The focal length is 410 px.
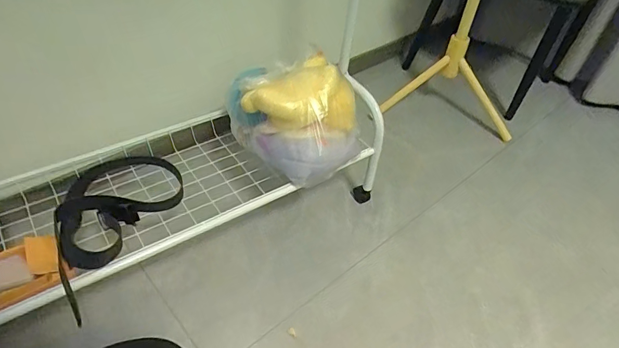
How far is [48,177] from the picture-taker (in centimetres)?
86.6

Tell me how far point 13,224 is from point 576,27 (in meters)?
1.67

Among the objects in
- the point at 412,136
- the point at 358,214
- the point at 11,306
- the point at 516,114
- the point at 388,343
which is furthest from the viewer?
the point at 516,114

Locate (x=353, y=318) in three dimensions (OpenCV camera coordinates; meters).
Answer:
(0.090, 0.291, 0.828)

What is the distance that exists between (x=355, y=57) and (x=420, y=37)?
0.24 m

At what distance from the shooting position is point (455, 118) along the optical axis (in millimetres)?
1340

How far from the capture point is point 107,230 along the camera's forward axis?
2.551 ft

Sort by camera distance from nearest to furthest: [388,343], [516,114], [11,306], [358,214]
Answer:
1. [11,306]
2. [388,343]
3. [358,214]
4. [516,114]

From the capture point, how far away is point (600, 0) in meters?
1.30

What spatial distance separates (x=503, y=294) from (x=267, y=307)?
51.0 centimetres

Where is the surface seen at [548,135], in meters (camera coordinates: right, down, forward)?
(0.796, -0.129, 1.369)

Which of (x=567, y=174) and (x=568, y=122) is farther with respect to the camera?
(x=568, y=122)

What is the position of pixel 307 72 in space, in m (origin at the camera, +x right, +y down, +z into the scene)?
(-0.004, -0.198, 0.804)

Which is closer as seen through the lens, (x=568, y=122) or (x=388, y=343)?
(x=388, y=343)

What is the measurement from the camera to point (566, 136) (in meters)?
1.39

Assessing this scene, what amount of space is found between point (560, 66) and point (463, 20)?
59.3cm

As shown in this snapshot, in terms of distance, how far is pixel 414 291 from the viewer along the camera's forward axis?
875mm

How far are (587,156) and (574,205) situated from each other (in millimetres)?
240

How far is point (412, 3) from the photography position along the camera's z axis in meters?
1.41

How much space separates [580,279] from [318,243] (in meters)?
0.62

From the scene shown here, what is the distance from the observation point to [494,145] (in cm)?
126.4

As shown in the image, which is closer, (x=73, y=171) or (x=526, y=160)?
(x=73, y=171)

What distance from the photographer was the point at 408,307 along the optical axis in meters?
0.85
